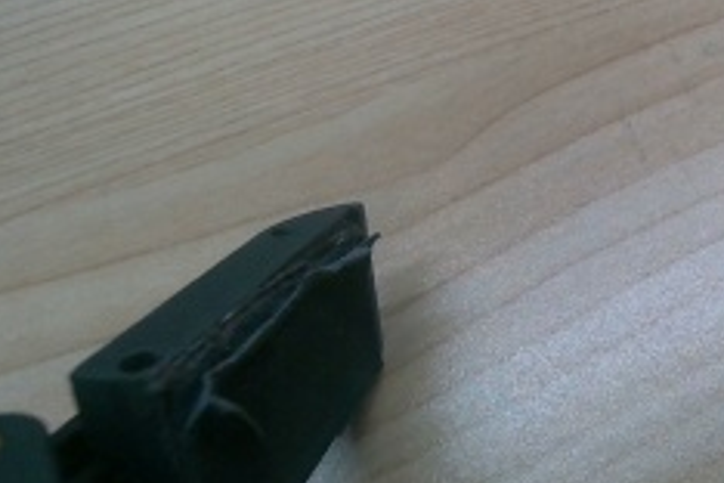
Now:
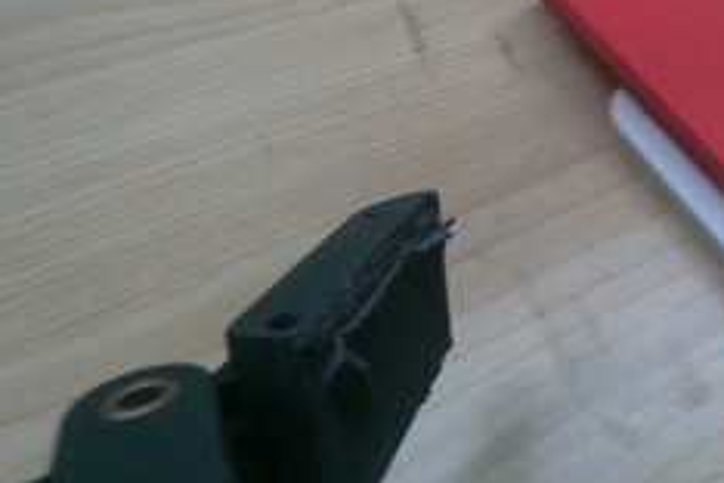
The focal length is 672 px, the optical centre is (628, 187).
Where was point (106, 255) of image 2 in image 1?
[231, 72]
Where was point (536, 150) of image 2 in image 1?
out of view
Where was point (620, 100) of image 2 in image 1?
out of view
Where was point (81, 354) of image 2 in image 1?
[210, 184]
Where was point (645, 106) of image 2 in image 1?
out of view
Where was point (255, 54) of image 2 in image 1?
out of view
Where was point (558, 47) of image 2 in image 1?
out of view
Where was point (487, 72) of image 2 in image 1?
out of view
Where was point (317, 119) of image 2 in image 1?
out of view
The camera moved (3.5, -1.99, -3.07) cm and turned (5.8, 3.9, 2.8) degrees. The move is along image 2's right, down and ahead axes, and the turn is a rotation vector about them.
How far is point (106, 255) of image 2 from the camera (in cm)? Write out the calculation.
Match in image 1: (231, 72)
Lens distortion: small
Corrected for the turn = (231, 72) rotated by (-5.8, -3.9, -2.8) degrees = (168, 159)
Shift in y = 159 − 255 = -96 px
Pixels from centre = 159 − 187 = -28 px
Depth = (focal length × move down − pixels from centre × move ahead) / shift = (672 × (-1.99) − (-28) × (-3.07)) / (-96) = (-1337.28 − 85.96) / (-96) = -1423.24 / (-96) = 14.8 cm
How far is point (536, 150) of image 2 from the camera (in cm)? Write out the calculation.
Match in image 1: out of view, so can't triangulate
Depth ≈ 16.2 cm
